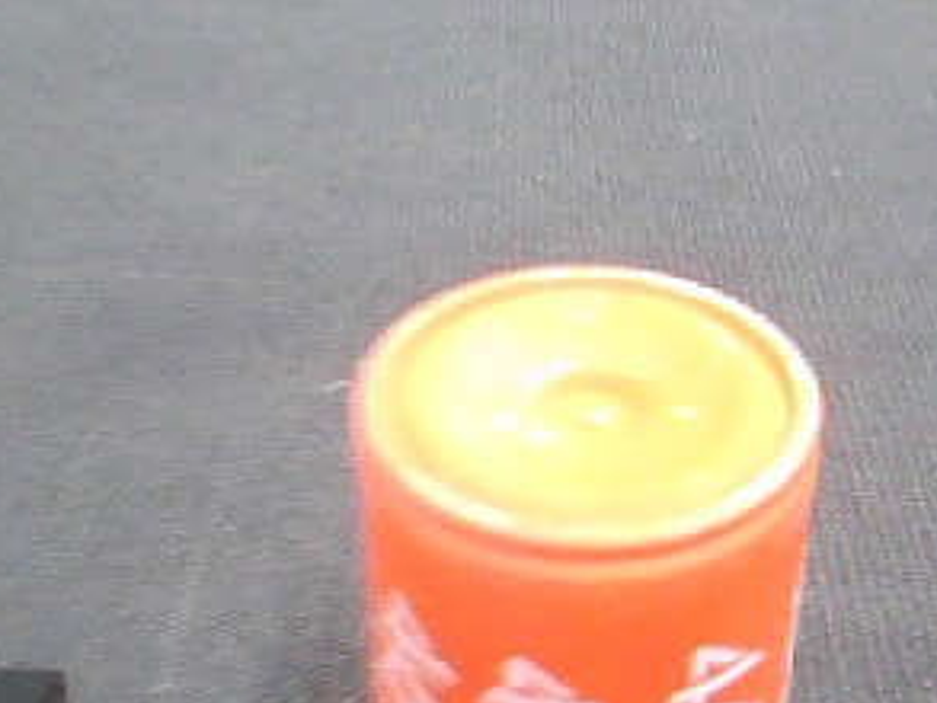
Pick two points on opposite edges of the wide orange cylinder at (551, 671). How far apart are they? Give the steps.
Actual size ≈ 4.1 cm
Endpoints: (372, 671), (788, 671)
Apparent size = 788 - 372 = 416 px
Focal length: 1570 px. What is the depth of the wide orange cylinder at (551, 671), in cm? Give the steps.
Depth = focal length · actual size / apparent size = 1570 · 4.1 / 416 = 15.5 cm
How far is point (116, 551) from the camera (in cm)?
24.4
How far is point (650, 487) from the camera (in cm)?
14.9
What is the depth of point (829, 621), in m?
0.24
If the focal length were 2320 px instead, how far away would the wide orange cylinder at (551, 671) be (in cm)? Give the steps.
Depth = focal length · actual size / apparent size = 2320 · 4.1 / 416 = 22.9 cm
